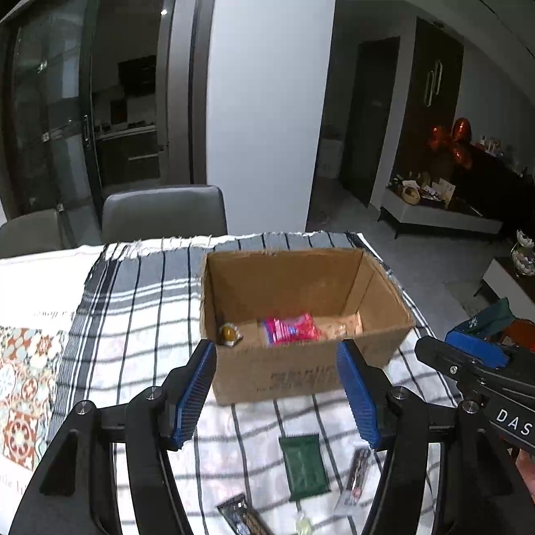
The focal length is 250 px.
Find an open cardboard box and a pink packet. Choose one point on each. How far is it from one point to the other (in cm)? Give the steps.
Open cardboard box: pixel (280, 280), depth ≈ 36.6 cm
Pink packet: pixel (289, 328), depth ≈ 39.5 cm
Difference across the image ≈ 7.8 cm
Depth difference = 39.5 - 36.6 = 2.9 cm
Total distance = √(difference across the image² + depth difference²) = √(7.8² + 2.9²) = 8.3 cm
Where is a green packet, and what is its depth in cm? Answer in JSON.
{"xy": [304, 467], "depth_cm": 24.7}
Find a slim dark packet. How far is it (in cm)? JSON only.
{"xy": [355, 478], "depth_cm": 23.0}
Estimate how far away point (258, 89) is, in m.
0.972
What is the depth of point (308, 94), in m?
1.021
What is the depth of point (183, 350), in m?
0.375
